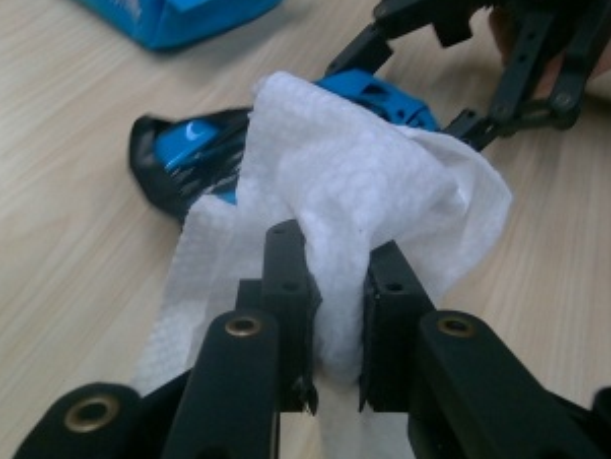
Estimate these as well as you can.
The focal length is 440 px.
how far away is the wipe at (340, 189) from the camera in this shot
(in cm) Round it. Leave out the unit. -> 10
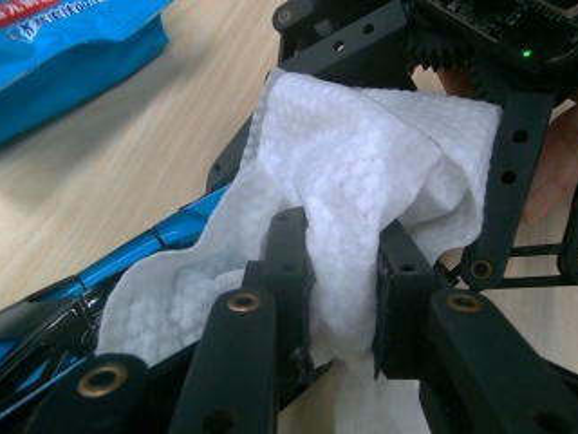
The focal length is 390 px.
how far away is the spot at (297, 40) from the camera in this shot
(in cm) Round it. Leave out the unit. -> 13
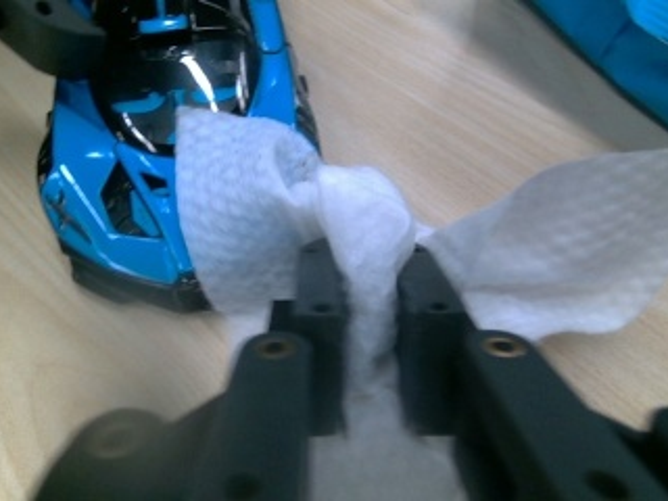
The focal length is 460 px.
how far away is the dimpled wipe at (568, 228) from the camera in this shot
(in cm) Round it. Leave out the unit. -> 9
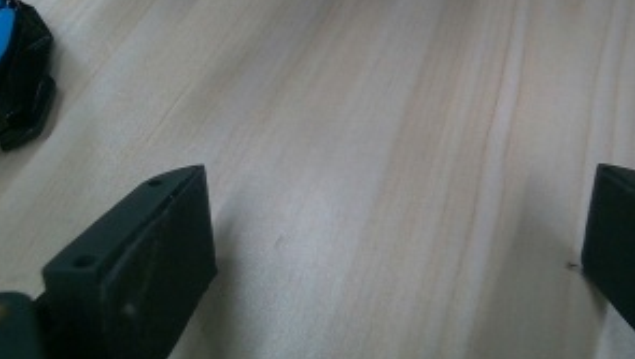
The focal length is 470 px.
how far away is the spot at (472, 5) from the camera in this shot
(in cm) Round it. Leave out the unit. -> 14
